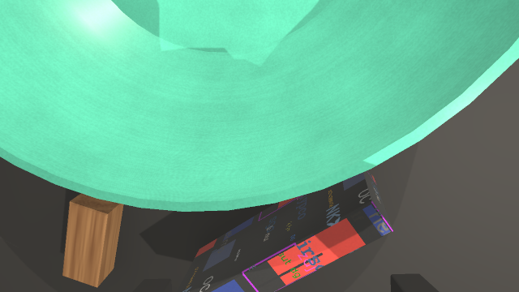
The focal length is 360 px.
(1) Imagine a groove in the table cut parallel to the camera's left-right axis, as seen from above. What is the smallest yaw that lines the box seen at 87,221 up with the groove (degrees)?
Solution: 75°
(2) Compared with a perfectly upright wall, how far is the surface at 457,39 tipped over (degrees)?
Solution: 20°
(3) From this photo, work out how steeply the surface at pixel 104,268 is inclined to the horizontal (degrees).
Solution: 90°
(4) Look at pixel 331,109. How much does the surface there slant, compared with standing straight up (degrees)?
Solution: 29°
